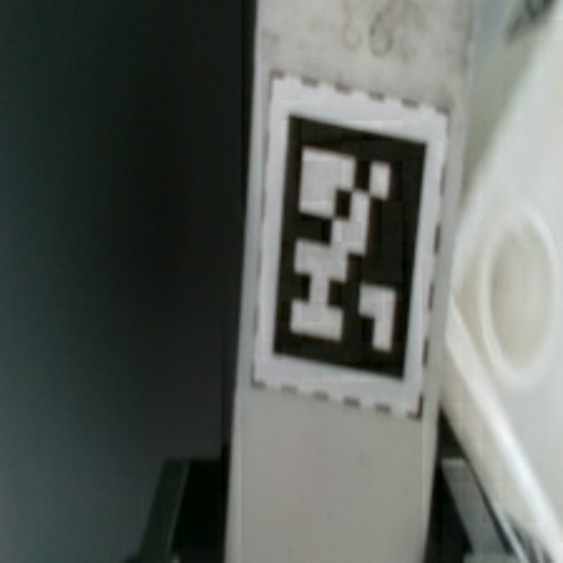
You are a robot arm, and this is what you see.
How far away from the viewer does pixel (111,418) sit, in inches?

Somewhere near 5 inches.

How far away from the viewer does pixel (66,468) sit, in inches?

Somewhere near 5 inches.

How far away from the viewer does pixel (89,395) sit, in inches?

Somewhere near 5 inches.

